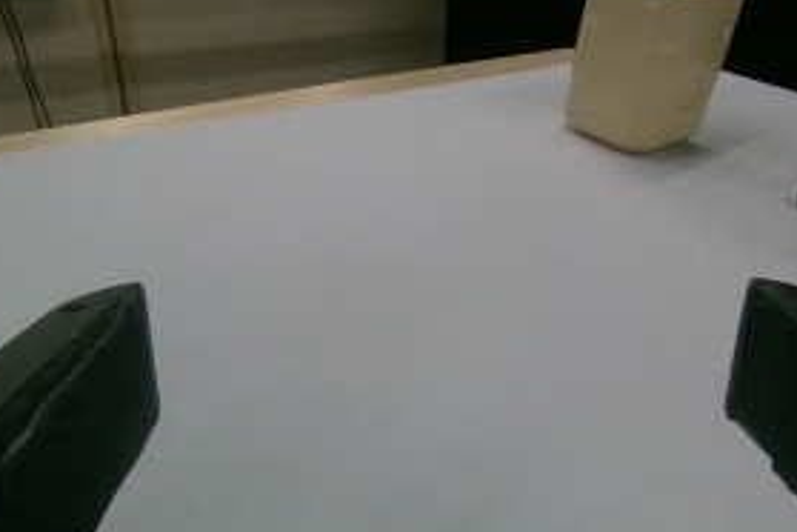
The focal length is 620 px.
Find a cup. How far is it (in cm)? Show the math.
Pixel: (649, 58)
Edge pixels: (578, 43), (716, 77)
Apparent size = sqrt((716 - 578)**2 + (77 - 43)**2) = 142 px
Real size ~ 9.7 cm
Distance from the camera = focal length * real size / apparent size = 620 * 9.7 / 142 = 42.4 cm
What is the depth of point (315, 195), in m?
0.365
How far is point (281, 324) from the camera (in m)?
0.265
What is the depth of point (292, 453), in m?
0.209
